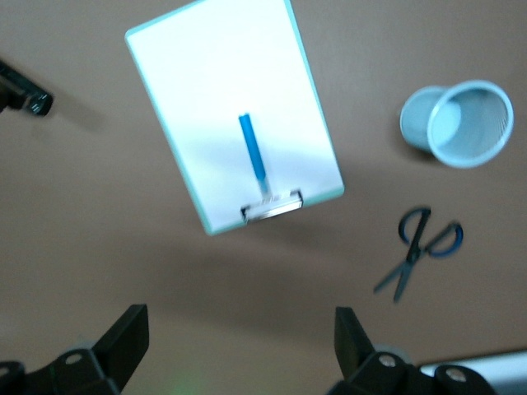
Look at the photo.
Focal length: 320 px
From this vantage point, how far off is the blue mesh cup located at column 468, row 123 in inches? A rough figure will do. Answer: 16
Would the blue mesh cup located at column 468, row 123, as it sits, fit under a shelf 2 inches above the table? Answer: Nope.
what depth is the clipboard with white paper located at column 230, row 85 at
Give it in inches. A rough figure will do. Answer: 17
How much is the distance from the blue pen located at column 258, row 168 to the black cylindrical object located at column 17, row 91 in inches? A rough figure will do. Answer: 13
